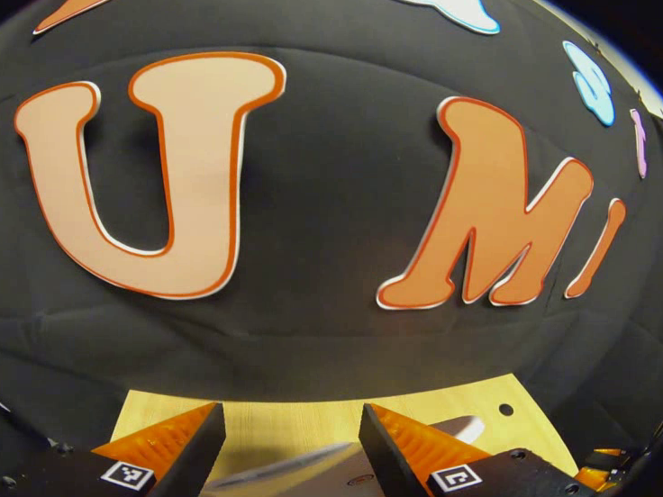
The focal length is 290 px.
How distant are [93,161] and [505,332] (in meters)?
0.783

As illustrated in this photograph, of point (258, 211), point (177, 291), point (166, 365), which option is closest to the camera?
point (258, 211)

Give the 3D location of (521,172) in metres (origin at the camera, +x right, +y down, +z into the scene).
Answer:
(0.246, -0.116, 0.297)

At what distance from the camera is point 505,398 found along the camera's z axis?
66.4cm

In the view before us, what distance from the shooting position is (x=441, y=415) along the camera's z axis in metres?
0.611

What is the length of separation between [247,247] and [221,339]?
193mm

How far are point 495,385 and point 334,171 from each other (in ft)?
3.003

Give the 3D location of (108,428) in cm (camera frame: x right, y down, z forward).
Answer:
(-62.5, 57.7, 47.0)

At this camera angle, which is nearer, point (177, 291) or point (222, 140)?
point (222, 140)

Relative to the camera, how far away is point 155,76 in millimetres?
167

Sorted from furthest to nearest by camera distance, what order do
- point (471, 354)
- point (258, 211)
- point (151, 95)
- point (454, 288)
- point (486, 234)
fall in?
point (471, 354), point (454, 288), point (486, 234), point (258, 211), point (151, 95)

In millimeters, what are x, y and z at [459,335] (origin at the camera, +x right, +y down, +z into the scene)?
(250, 178, 484)

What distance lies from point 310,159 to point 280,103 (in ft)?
0.225

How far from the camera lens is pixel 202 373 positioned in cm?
45.5

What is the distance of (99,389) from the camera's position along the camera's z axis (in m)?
0.433

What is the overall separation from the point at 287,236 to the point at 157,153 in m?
0.165

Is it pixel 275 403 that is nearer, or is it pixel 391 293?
pixel 391 293

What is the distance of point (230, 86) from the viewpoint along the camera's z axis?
18.6 centimetres

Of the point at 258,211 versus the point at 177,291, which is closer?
the point at 258,211

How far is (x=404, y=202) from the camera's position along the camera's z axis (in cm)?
30.0

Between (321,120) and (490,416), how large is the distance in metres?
0.894

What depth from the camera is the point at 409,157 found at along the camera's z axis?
0.275m

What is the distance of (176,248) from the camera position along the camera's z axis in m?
0.269
